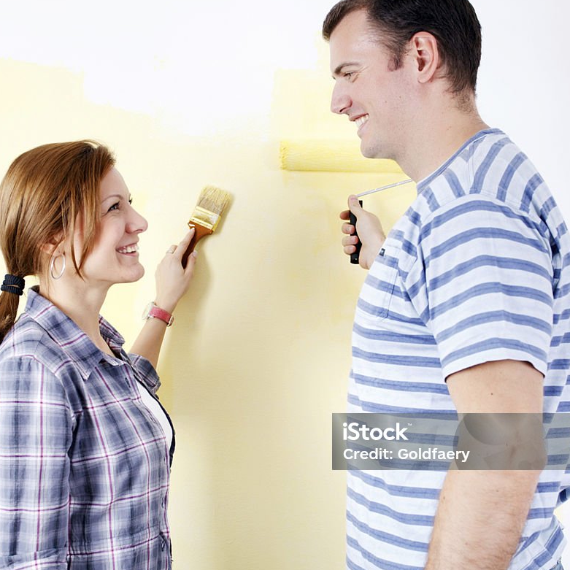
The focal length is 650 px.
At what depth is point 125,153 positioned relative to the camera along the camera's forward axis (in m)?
1.42

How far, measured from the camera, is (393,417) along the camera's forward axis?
916 mm

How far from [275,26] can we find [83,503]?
1.04 meters

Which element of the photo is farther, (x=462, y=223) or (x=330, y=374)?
(x=330, y=374)

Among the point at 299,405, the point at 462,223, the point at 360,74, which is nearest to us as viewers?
the point at 462,223

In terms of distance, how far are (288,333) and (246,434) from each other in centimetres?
24

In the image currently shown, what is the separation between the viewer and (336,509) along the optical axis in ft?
4.65

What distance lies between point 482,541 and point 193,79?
1.09 meters

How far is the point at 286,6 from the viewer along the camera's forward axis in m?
1.43

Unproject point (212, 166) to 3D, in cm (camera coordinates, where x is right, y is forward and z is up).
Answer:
(-16, 143, 26)

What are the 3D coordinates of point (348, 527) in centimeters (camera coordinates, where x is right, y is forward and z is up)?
(10, 104, -39)

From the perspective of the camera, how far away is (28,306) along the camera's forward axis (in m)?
1.10

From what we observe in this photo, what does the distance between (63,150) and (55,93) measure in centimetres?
34

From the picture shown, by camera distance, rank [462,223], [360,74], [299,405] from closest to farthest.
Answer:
[462,223]
[360,74]
[299,405]

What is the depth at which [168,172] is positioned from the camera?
4.68ft

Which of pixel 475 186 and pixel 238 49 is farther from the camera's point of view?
pixel 238 49

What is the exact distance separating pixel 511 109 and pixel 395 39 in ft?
1.72

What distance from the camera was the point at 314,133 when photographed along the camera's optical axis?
4.70ft

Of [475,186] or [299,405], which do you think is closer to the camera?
[475,186]

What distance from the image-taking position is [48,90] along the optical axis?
4.69ft

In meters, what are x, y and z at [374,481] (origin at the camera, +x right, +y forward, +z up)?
(0.13, 0.95, -0.29)

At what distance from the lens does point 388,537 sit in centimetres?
91

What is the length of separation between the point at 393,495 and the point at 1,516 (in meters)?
0.57
